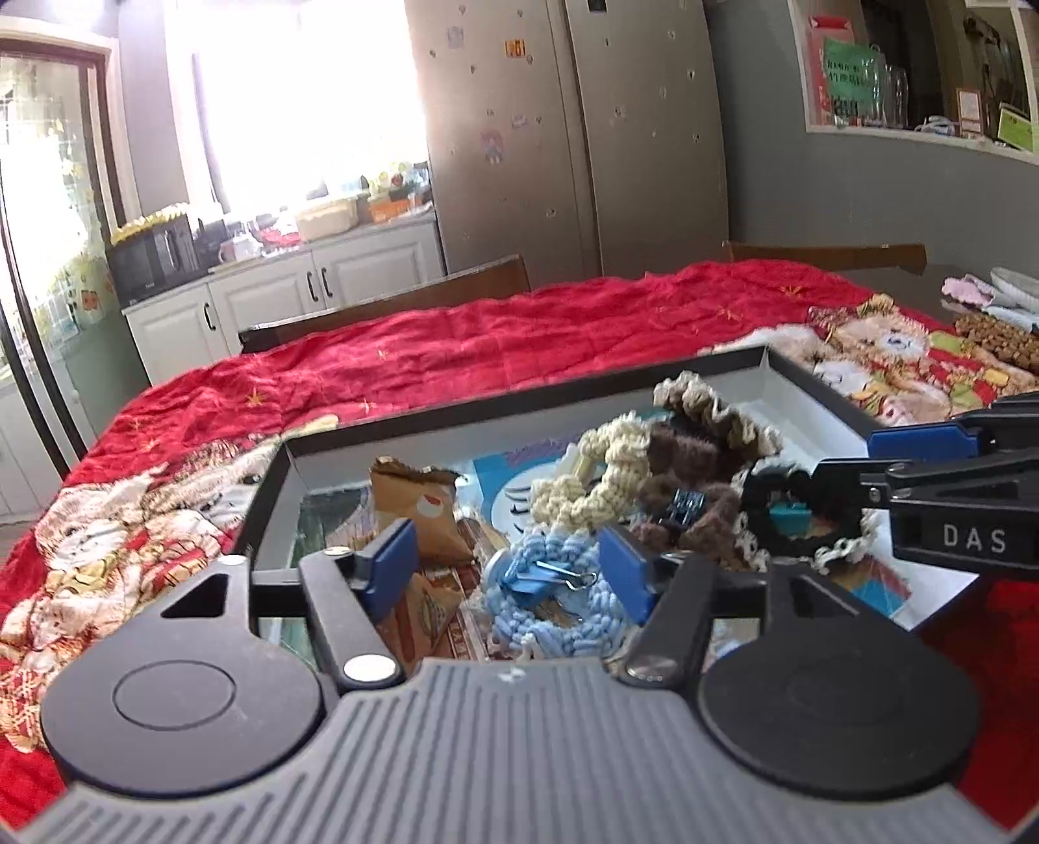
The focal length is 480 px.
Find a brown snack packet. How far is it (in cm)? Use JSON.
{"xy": [420, 496], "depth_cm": 20.3}
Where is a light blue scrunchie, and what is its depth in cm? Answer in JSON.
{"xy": [600, 631], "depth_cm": 15.9}
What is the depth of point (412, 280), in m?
1.66
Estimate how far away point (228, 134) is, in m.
1.65
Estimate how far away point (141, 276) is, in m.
1.48
